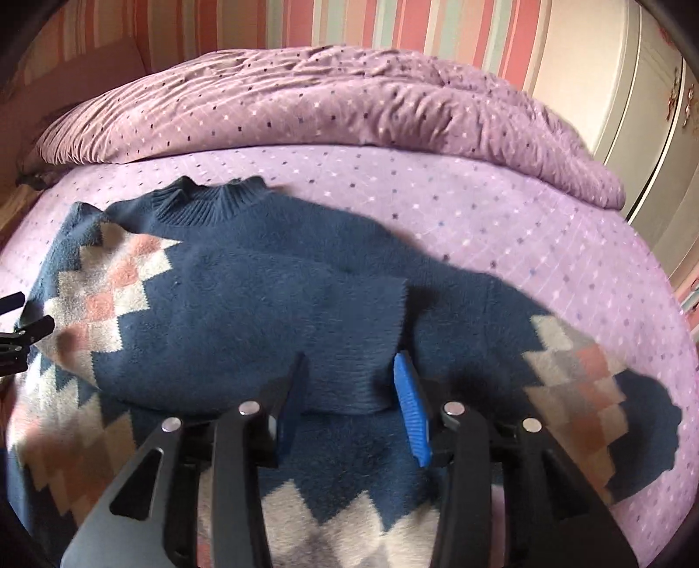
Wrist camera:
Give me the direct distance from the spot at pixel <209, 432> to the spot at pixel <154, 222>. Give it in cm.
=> 28.5 cm
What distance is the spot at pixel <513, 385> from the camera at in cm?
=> 14.4 cm
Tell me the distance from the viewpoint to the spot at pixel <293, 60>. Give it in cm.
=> 42.2 cm
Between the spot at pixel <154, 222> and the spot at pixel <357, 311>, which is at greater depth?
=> the spot at pixel <154, 222>
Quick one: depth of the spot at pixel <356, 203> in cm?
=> 29.8 cm
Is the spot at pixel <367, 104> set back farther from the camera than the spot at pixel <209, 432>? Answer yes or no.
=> yes
